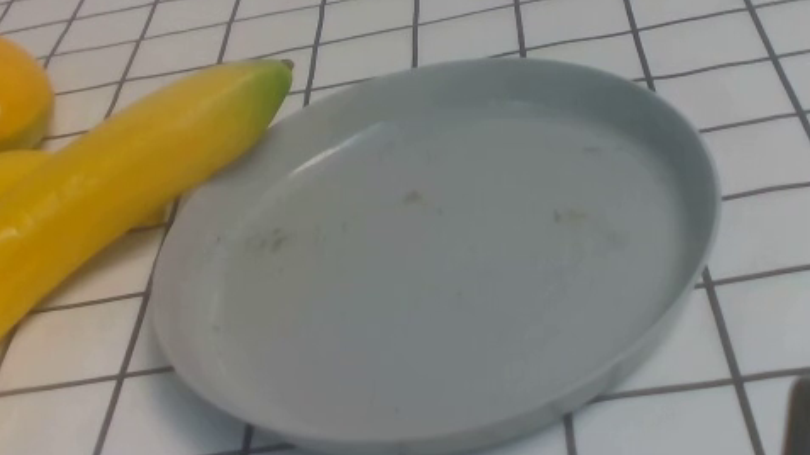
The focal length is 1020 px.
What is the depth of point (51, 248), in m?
0.345
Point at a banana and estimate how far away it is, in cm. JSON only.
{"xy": [12, 252], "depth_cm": 33.6}
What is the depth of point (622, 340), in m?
0.294
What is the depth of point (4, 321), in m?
0.335
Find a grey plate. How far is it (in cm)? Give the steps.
Location: (454, 247)
Endpoints: (155, 325), (718, 195)
Size in the image = sqrt((718 - 155)^2 + (325 - 195)^2) = 578 px
True size ≈ 17.8 cm
Distance = focal length * true size / size in the image = 1020 * 17.8 / 578 = 31.4 cm
